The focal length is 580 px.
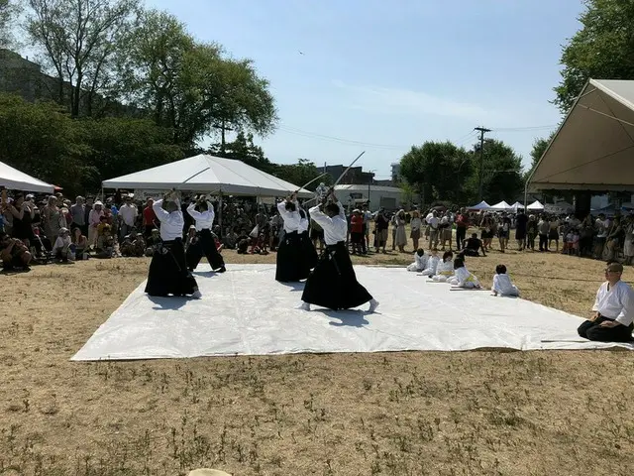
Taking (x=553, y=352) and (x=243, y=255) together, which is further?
(x=243, y=255)

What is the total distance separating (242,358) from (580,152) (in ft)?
54.2

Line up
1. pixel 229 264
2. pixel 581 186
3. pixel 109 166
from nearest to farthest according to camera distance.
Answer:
1. pixel 229 264
2. pixel 581 186
3. pixel 109 166

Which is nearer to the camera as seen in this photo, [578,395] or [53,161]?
[578,395]

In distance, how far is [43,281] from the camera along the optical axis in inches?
386

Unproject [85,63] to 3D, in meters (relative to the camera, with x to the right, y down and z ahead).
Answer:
(-13.85, -10.41, 34.72)

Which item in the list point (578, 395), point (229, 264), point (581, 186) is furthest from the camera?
point (581, 186)

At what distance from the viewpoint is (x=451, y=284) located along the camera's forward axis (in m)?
10.5

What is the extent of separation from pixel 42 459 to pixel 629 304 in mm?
5618

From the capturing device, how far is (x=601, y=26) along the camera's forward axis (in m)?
27.1

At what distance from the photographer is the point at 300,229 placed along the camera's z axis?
10461mm

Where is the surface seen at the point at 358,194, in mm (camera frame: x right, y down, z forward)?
(4731, -4959, 66750)

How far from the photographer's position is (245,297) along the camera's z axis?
854cm

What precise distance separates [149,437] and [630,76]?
26.8 metres

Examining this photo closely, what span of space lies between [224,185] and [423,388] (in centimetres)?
1253

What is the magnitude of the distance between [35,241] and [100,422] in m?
9.72

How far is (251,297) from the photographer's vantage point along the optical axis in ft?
27.8

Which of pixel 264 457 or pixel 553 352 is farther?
pixel 553 352

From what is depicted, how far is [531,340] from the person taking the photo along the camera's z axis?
6281 mm

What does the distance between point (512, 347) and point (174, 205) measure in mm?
5017

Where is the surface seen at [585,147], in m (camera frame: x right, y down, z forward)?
(8.46, -2.85, 18.23)

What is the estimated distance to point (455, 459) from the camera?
3.41 m

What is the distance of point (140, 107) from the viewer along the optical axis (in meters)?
38.4
